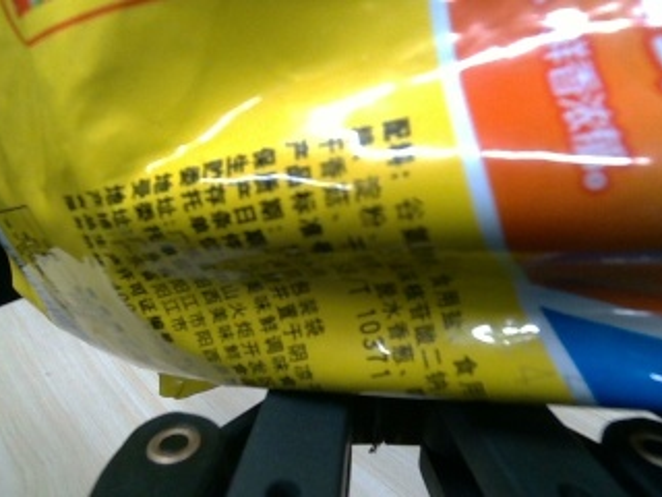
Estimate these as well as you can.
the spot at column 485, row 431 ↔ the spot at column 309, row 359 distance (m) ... 0.026
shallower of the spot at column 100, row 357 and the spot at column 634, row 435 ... spot at column 634, row 435
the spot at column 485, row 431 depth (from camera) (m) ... 0.061
